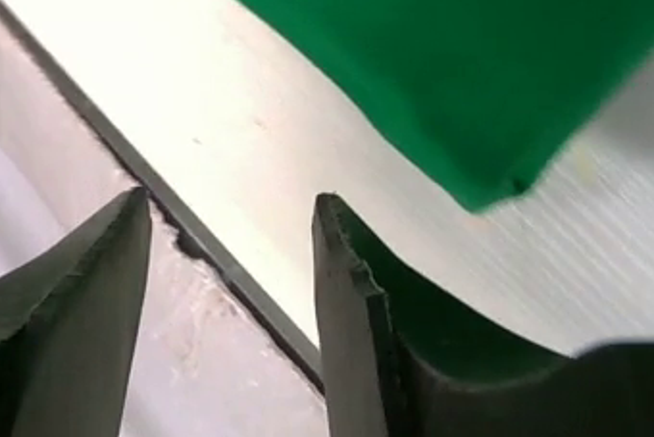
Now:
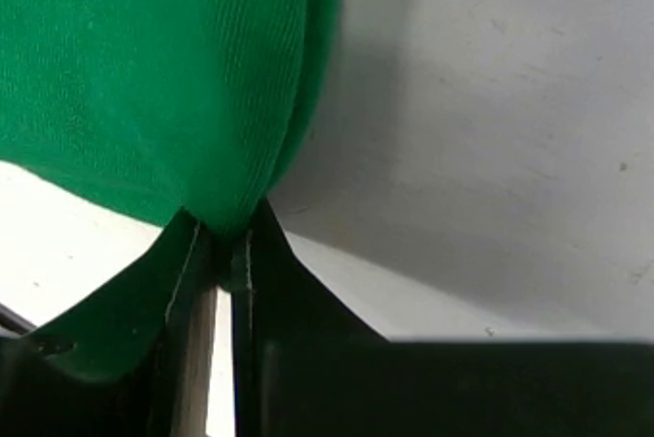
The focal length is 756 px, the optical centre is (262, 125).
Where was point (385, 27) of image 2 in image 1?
out of view
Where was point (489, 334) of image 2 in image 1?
out of view
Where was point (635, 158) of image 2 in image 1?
out of view
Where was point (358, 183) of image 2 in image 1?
[634, 126]
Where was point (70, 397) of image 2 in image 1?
on the gripper
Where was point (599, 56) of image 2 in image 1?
out of view
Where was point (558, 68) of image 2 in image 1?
out of view
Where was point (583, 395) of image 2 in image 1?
on the gripper
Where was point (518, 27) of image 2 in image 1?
out of view
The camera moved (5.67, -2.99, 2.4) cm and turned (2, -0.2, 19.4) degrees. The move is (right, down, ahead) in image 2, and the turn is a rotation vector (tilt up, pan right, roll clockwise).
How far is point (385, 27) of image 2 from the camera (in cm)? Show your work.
Match in image 1: out of view, so can't triangulate
Depth ~ 10.5 cm
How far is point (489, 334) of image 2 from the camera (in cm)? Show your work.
Match in image 1: out of view, so can't triangulate
Depth ~ 13.6 cm
